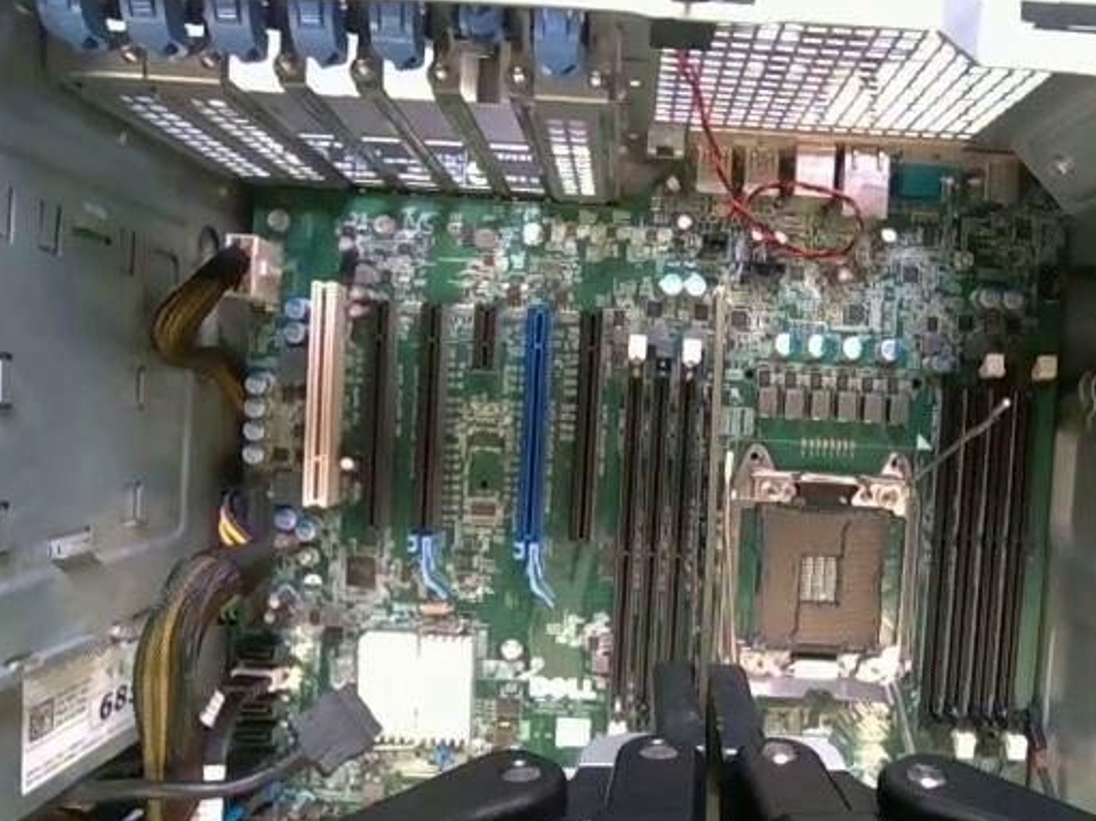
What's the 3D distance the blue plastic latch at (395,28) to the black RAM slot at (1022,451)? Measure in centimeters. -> about 27.0 cm
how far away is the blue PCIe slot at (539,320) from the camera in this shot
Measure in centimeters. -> about 32.4 cm
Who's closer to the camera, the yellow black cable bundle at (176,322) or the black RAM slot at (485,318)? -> the yellow black cable bundle
